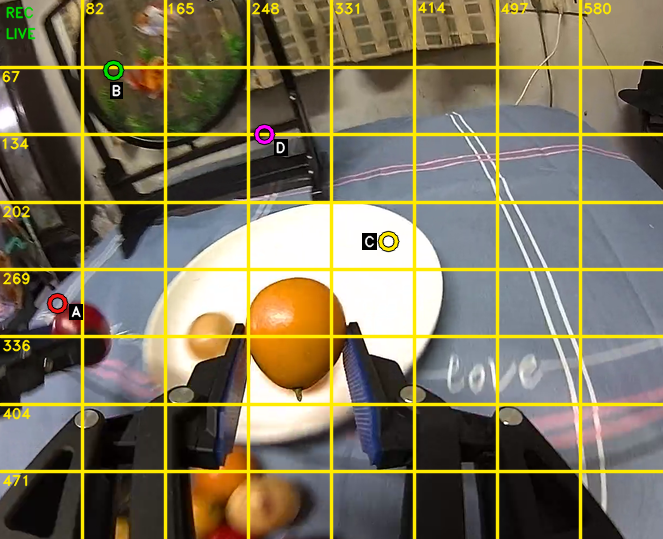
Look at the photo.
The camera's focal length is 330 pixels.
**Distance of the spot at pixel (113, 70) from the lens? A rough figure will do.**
~34 cm

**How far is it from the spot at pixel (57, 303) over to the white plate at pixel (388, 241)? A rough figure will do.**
~50 cm

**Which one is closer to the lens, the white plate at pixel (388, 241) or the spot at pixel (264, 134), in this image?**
the white plate at pixel (388, 241)

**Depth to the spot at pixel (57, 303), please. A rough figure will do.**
~39 cm

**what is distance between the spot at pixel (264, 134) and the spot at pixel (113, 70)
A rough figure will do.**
~27 cm

